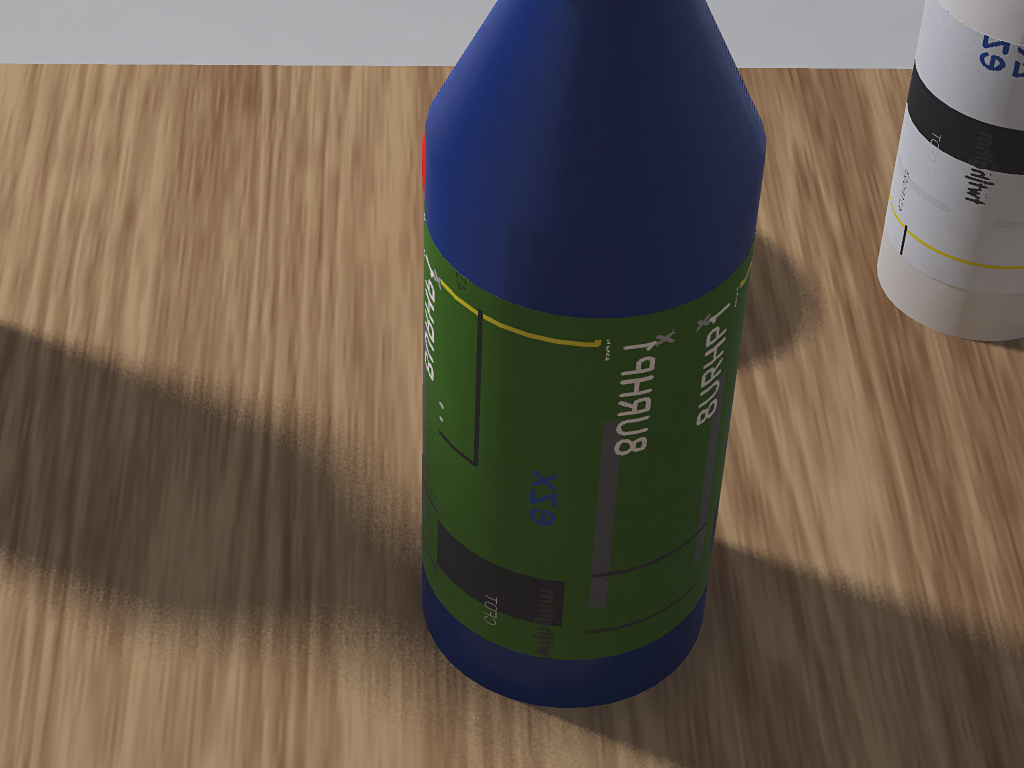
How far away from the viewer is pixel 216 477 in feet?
1.627

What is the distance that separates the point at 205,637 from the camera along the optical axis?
1.514 ft

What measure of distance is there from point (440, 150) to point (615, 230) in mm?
35

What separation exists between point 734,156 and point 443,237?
0.172 ft

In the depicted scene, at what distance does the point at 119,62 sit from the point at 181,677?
1.546m

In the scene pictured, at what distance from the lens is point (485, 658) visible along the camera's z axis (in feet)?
1.469

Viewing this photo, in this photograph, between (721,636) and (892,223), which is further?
(892,223)

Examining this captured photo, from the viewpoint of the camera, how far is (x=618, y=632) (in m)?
0.437

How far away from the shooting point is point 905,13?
6.674ft

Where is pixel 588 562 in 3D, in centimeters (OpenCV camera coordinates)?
(1.4, 3.4, 42.2)

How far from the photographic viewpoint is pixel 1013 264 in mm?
522

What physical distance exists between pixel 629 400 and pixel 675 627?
0.072 metres

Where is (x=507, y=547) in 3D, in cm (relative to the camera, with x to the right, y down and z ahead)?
(-0.1, 3.1, 42.3)

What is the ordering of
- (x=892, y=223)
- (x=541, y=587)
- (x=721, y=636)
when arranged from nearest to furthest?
(x=541, y=587) → (x=721, y=636) → (x=892, y=223)

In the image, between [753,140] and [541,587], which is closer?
[753,140]

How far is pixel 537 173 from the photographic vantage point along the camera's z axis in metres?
0.368

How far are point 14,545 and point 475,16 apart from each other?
5.163 ft

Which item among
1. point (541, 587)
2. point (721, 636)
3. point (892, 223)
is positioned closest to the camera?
point (541, 587)

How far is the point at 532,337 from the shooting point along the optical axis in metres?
0.386

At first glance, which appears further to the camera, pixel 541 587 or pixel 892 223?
pixel 892 223

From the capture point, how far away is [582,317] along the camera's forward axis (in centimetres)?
38.0

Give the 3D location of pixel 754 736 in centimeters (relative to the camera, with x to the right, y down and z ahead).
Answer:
(4.9, 7.1, 44.7)

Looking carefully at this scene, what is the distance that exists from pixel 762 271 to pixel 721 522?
0.291 ft
